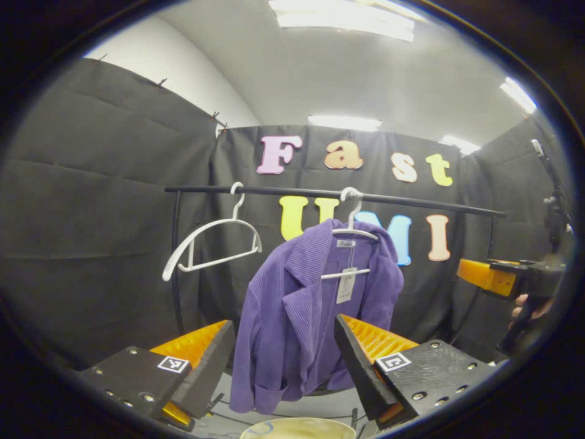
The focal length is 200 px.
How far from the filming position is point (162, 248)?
0.892 metres

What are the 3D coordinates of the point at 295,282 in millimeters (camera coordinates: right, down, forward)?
(6, 121, 312)

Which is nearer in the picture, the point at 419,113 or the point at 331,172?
the point at 331,172

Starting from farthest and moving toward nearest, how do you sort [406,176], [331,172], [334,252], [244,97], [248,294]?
[244,97]
[331,172]
[406,176]
[334,252]
[248,294]

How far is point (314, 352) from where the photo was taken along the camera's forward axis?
1.084 ft

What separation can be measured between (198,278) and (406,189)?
4.562 ft

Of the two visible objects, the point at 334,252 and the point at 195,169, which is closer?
the point at 334,252

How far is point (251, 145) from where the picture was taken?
1.320 m

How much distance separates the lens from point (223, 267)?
3.530 feet

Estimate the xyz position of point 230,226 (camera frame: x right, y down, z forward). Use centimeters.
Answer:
(-38.1, 4.8, 114.3)

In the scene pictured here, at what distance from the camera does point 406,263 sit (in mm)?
834

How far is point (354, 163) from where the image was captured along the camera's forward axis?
1.116 meters

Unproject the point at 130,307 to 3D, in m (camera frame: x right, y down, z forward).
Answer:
(-0.812, 0.509, 0.627)

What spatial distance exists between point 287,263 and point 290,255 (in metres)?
0.016

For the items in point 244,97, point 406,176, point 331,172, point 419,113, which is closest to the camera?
point 406,176

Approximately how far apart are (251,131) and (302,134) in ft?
1.330

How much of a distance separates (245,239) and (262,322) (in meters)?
0.874

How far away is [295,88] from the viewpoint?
199.6 cm

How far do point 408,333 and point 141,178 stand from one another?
5.517 feet

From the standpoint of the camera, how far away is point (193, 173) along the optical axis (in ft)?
3.771

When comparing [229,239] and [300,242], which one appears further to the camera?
[229,239]

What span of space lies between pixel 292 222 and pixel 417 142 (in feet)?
3.353

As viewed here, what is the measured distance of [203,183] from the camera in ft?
4.076
